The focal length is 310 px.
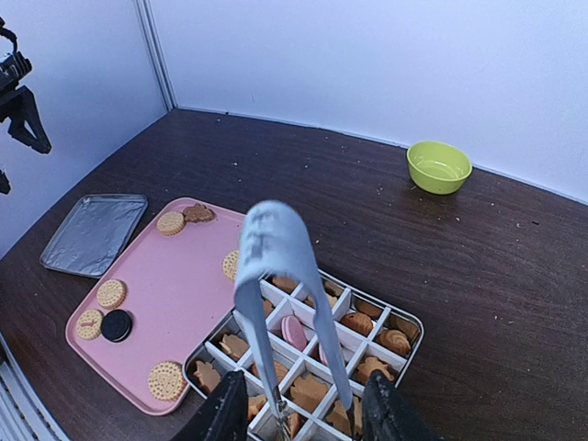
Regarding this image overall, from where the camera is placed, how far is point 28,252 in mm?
464

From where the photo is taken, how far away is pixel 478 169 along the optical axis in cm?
52.9

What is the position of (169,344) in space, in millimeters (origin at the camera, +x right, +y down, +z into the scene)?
(-157, 155, 337)

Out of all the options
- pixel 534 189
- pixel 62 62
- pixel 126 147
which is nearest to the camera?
pixel 534 189

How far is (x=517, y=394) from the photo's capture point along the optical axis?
25.3 centimetres

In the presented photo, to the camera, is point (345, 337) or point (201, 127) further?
point (201, 127)

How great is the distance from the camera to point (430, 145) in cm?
50.9

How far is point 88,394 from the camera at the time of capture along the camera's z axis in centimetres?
28.6

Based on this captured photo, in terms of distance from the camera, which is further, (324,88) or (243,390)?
(324,88)

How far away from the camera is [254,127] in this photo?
2.259 ft

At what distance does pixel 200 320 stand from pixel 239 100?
575 mm

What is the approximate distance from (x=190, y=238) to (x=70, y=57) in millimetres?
557

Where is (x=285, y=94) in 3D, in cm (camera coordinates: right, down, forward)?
(-3.1, -28.1, 67.2)

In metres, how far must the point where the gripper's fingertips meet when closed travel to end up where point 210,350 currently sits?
0.229

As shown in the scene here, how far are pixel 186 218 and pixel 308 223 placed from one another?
193 mm

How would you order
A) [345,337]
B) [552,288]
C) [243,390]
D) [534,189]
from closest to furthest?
1. [243,390]
2. [345,337]
3. [552,288]
4. [534,189]

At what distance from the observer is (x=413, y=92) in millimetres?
532

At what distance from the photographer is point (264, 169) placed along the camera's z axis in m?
0.568

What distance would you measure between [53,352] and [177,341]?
211 millimetres

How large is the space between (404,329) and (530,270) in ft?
0.777

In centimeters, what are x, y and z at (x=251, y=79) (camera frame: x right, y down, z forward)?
(-11.2, -32.8, 68.5)

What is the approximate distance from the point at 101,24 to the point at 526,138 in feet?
3.237

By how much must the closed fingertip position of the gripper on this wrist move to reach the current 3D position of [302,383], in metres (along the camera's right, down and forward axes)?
(0.002, 0.102, 0.175)

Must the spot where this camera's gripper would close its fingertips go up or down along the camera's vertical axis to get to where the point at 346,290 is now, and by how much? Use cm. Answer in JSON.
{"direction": "down", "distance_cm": 2.3}

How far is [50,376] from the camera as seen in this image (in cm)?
29.7

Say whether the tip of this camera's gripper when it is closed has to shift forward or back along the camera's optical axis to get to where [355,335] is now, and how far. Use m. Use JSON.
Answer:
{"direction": "forward", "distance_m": 0.193}
